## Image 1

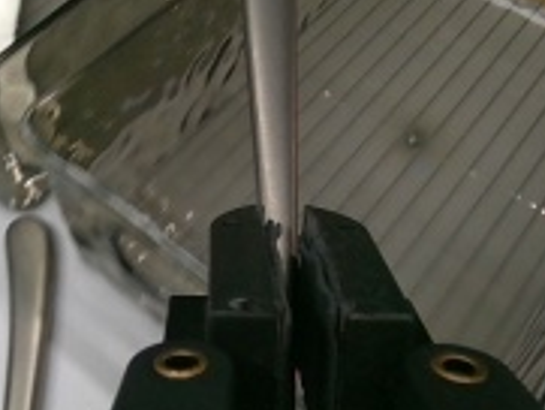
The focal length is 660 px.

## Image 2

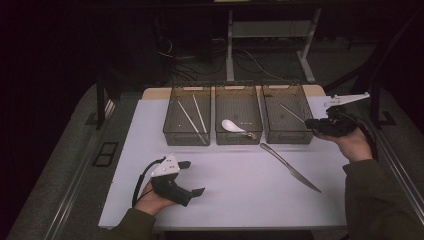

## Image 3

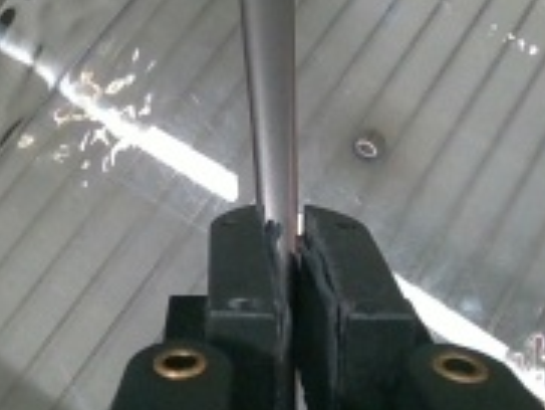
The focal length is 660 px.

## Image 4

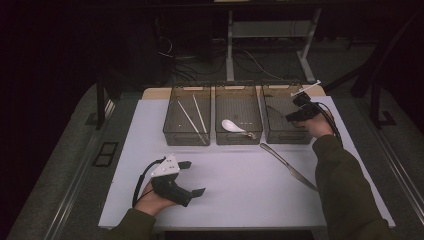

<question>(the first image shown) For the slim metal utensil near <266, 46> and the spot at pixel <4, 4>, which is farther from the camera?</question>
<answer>spot at pixel <4, 4></answer>
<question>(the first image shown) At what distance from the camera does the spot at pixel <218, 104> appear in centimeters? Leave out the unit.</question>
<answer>28.2</answer>
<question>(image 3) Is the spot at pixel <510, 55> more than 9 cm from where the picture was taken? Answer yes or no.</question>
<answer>Yes</answer>
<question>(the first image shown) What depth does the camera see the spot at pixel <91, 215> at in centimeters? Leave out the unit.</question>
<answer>19.4</answer>
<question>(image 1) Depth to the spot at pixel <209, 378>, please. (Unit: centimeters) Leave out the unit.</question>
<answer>6.5</answer>
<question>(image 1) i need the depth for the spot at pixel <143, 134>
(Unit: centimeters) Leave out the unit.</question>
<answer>24.5</answer>
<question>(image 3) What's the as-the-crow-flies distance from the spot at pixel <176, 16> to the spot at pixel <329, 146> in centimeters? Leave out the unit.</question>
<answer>5.3</answer>
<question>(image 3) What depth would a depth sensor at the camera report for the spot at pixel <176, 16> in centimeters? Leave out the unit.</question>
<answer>17.2</answer>
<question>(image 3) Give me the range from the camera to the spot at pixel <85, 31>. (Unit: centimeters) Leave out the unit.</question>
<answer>16.2</answer>
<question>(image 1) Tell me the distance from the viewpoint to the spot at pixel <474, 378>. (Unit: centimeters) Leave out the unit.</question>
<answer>6.8</answer>
